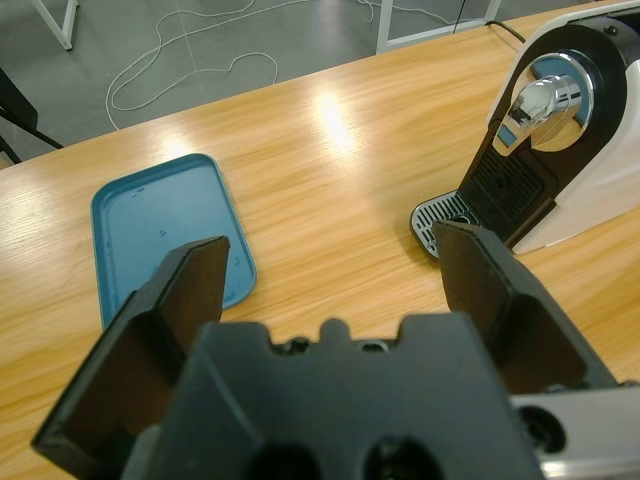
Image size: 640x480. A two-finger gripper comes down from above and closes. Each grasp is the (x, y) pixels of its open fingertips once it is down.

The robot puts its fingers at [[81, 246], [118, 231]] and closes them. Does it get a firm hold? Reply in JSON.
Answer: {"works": true}

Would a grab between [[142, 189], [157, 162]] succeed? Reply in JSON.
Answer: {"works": false, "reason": "off_balance"}

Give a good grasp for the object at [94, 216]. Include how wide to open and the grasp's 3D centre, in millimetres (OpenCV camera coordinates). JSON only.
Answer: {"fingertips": [[145, 164], [155, 187]], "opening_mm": 49, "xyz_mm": [-246, -117, 412]}

